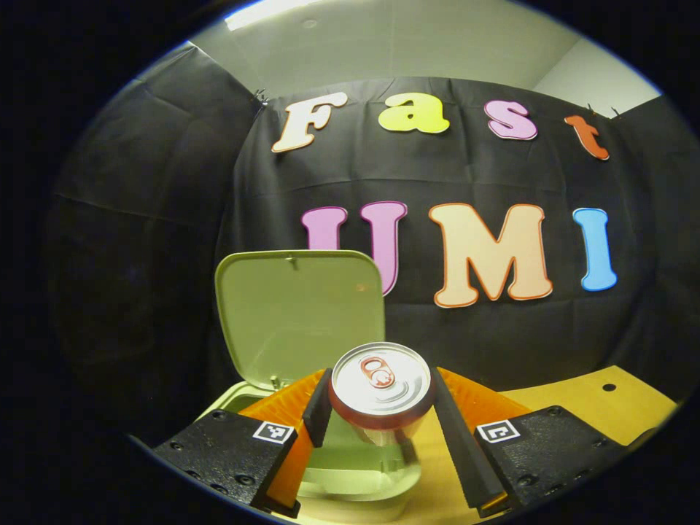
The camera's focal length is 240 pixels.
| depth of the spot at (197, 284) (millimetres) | 632 |
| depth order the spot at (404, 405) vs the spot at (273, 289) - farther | spot at (273, 289) |
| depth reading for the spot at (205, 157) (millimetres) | 584 |
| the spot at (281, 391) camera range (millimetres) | 107 |
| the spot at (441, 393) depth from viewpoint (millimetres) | 100 |
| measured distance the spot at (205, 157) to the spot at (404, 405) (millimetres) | 851 |
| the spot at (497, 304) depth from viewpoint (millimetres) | 496 |
